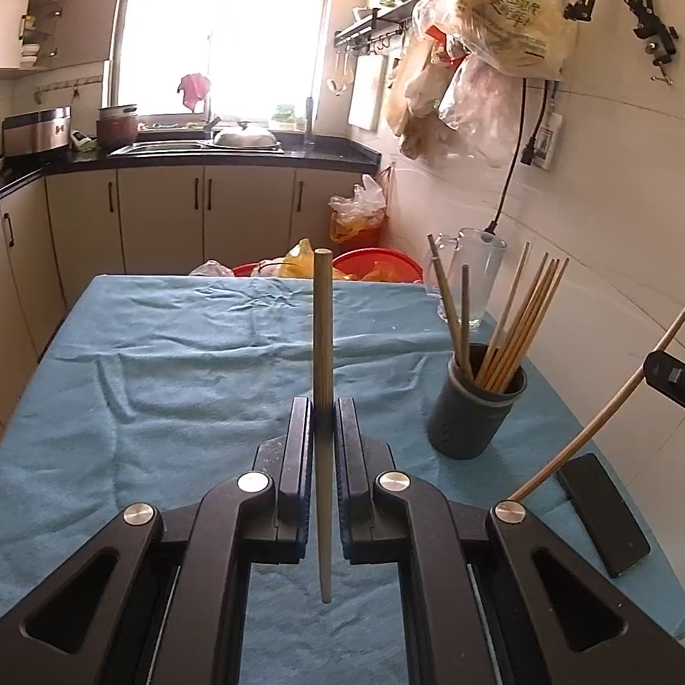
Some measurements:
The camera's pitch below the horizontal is 35°.
